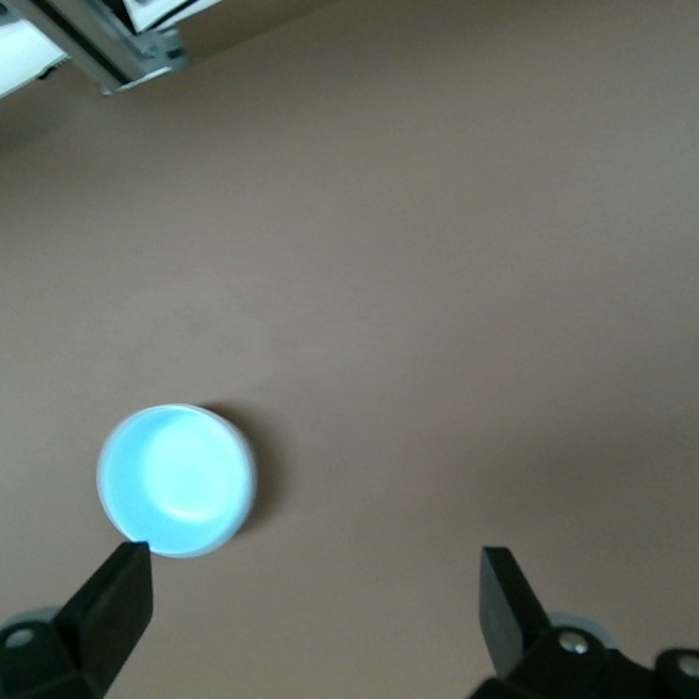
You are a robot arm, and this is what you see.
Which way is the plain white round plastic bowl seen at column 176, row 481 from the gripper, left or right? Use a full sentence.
With respect to the fingers, the plain white round plastic bowl seen at column 176, row 481 is located on the left.
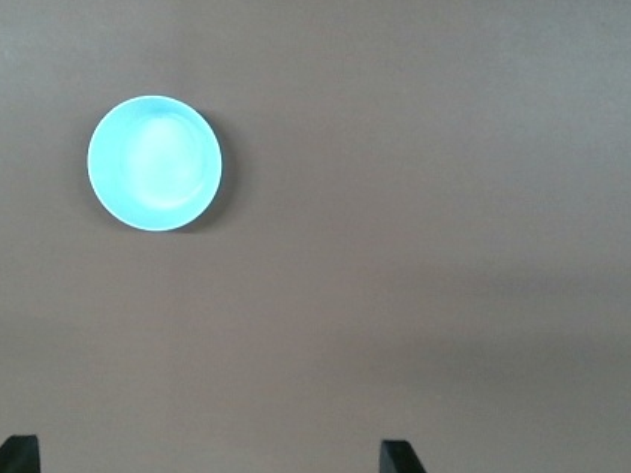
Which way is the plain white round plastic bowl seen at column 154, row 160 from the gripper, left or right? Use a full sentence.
With respect to the fingers, the plain white round plastic bowl seen at column 154, row 160 is located on the left.
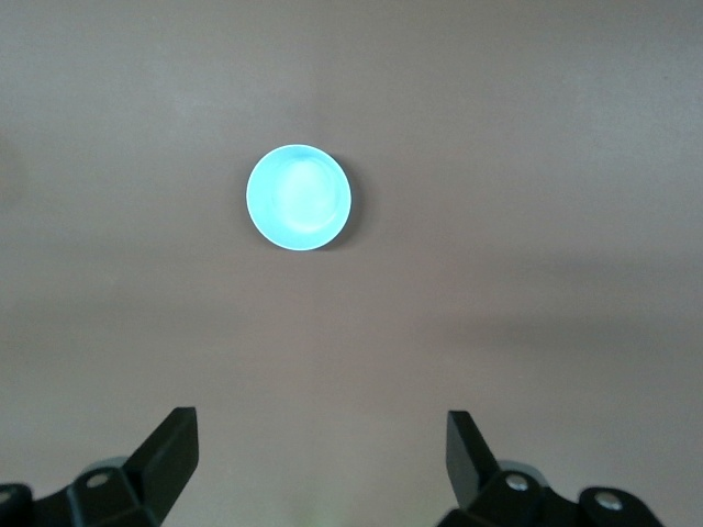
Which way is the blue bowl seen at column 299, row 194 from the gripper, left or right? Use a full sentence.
With respect to the fingers, the blue bowl seen at column 299, row 194 is located on the left.
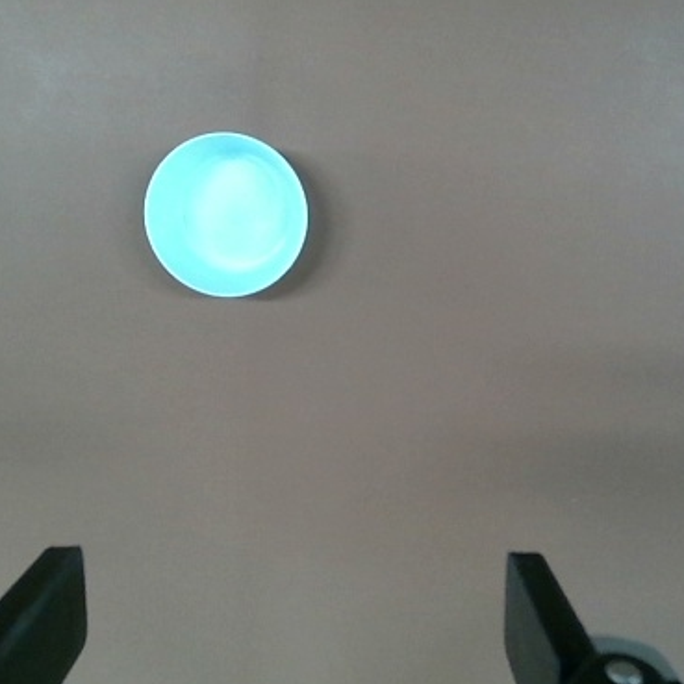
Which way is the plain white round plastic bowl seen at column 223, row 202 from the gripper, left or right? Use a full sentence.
With respect to the fingers, the plain white round plastic bowl seen at column 223, row 202 is located on the left.
